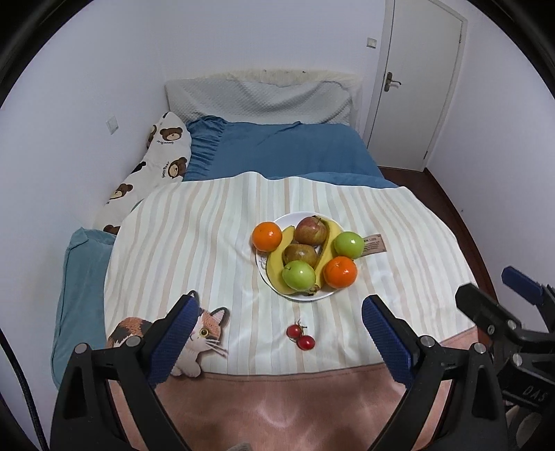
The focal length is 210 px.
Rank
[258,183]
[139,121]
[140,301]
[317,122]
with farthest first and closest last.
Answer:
[317,122] > [139,121] > [258,183] > [140,301]

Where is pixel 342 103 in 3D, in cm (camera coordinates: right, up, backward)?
(50.9, 107.8, -143.8)

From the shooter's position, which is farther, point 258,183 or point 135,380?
point 258,183

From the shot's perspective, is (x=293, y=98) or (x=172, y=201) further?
(x=293, y=98)

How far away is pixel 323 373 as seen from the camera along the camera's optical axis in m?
0.315

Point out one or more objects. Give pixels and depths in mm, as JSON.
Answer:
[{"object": "white plate", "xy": [325, 292], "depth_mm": 411}, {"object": "grey pillow", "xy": [257, 97], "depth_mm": 1415}, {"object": "bear-print pillow", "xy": [163, 153], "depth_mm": 1115}, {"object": "white door", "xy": [420, 80], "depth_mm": 1242}, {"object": "striped blanket", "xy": [194, 236], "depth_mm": 451}]

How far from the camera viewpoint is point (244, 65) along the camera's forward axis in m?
1.240

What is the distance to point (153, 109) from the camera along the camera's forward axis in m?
1.182

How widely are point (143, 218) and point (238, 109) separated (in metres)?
1.411

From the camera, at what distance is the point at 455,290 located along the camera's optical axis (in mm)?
349

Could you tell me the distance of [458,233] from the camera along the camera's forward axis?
5.044 feet

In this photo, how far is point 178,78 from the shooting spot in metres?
1.229

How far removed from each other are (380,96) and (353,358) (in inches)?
78.91

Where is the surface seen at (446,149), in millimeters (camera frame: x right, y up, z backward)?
(1763, 920, -1605)

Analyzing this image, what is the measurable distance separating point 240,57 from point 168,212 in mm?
1479

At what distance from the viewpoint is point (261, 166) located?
3.908 feet

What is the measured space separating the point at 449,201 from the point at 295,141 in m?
1.767

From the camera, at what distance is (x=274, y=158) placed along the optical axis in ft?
4.075
